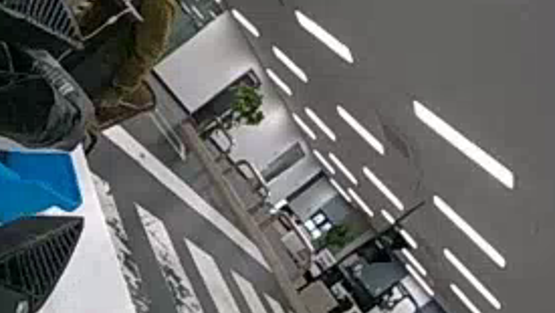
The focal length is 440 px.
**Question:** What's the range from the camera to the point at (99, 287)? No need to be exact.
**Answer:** 0.5 m

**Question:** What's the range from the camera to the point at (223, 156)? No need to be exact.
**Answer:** 7.4 m

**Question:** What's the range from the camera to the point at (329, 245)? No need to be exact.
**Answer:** 7.8 m

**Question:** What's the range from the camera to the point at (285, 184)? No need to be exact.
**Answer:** 8.2 m

